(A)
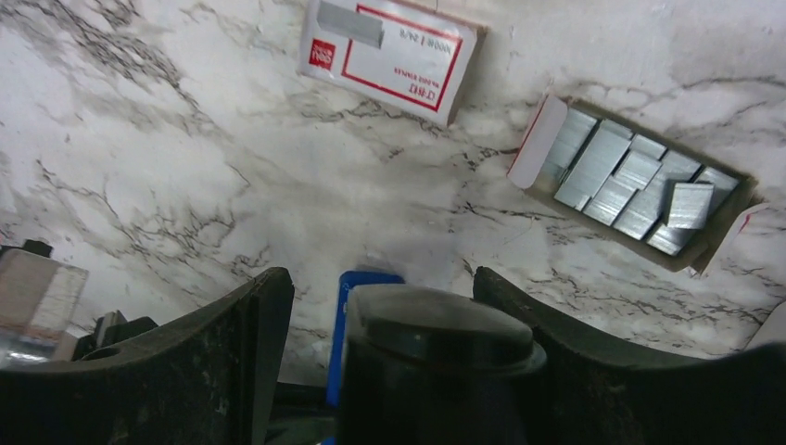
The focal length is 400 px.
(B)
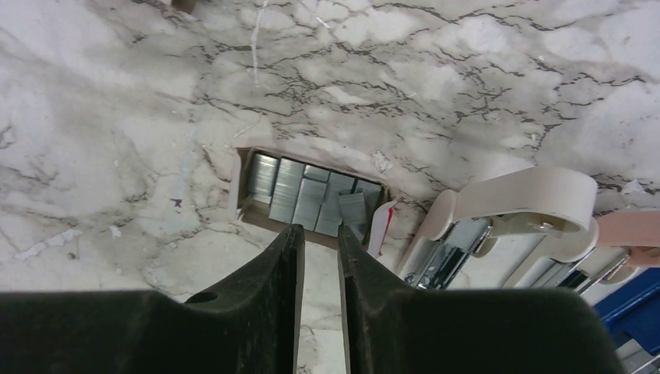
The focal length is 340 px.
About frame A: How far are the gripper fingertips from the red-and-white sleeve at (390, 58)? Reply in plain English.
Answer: Straight-line range from the fingertips to the red-and-white sleeve at (390, 58): 8.2 centimeters.
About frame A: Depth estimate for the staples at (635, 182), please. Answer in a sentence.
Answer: The staples at (635, 182) lie at roughly 14.7 centimeters from the camera.
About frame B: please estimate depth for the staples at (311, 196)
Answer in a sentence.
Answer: The camera sees the staples at (311, 196) at a depth of 17.3 centimeters.
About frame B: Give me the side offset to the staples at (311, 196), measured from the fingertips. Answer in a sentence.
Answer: The side offset from the fingertips to the staples at (311, 196) works out to 0.5 centimeters to the left.
